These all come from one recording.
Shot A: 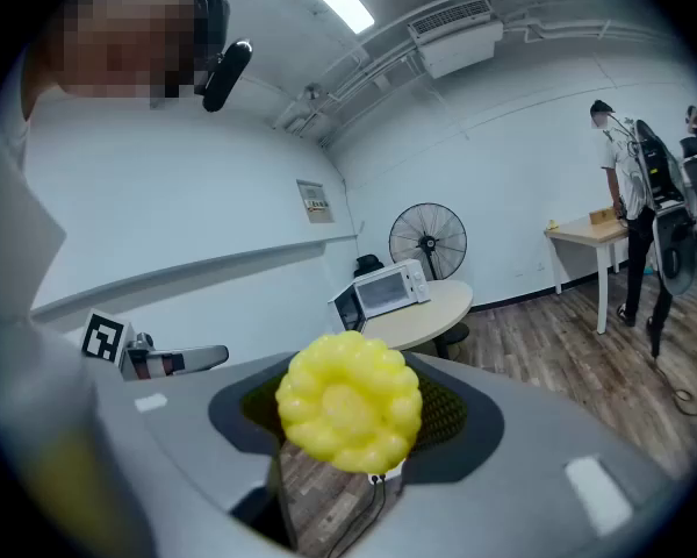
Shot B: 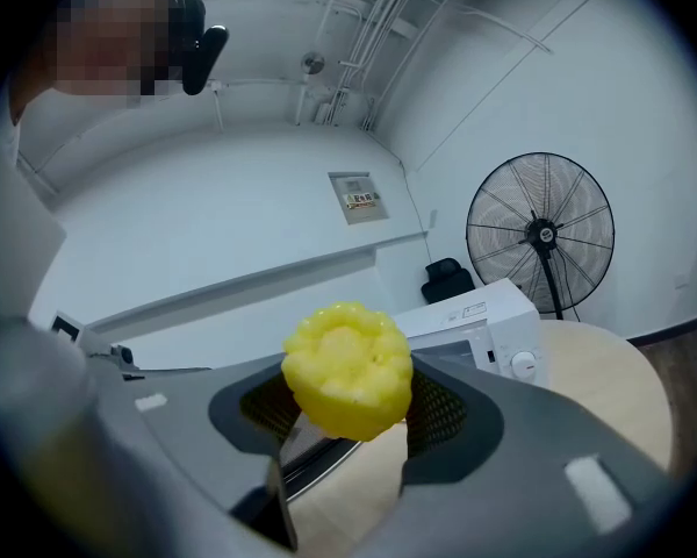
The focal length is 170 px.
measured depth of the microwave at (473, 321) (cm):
26
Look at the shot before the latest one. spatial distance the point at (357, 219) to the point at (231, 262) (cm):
177
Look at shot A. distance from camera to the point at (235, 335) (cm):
115
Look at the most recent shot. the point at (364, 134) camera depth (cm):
171
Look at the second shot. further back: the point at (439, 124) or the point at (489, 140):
point at (439, 124)
